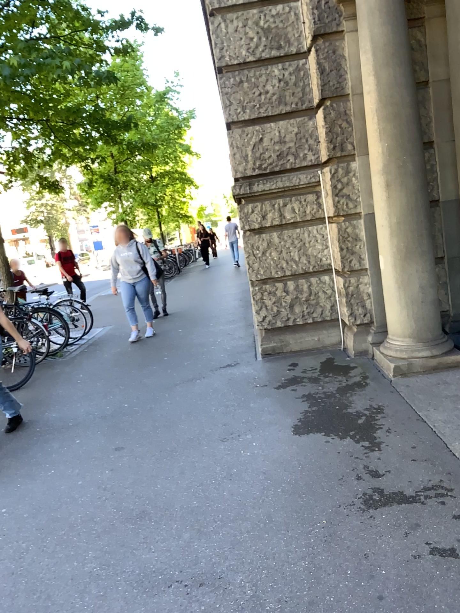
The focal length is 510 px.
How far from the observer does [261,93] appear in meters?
4.79

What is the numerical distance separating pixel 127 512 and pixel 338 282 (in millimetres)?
2927

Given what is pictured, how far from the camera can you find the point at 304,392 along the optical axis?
159 inches

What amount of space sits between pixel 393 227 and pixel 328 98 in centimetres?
136

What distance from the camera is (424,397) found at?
11.6 ft

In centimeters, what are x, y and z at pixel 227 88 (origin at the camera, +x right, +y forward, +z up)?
(-3, 478, 202)

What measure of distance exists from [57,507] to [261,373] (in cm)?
226

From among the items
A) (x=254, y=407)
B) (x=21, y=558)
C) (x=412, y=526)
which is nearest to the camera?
(x=412, y=526)

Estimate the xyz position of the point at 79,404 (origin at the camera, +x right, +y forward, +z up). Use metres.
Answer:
(-1.35, 4.56, -0.89)

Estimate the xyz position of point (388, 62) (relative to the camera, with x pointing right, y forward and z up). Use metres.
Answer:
(1.15, 3.77, 1.78)

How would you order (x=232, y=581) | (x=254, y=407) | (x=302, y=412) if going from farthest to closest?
(x=254, y=407) → (x=302, y=412) → (x=232, y=581)

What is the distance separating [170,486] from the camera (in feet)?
9.51

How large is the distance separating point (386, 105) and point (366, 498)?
281 cm

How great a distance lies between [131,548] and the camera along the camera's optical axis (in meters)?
2.39

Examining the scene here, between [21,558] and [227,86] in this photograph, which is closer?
[21,558]

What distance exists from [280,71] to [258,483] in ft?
12.1

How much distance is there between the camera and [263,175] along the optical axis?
4.93 m

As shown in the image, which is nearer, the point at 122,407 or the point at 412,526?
the point at 412,526

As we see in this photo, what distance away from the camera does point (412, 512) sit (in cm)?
230

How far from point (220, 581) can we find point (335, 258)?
3281 millimetres

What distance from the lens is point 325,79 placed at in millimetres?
4449

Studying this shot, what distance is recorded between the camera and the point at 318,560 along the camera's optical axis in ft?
6.91
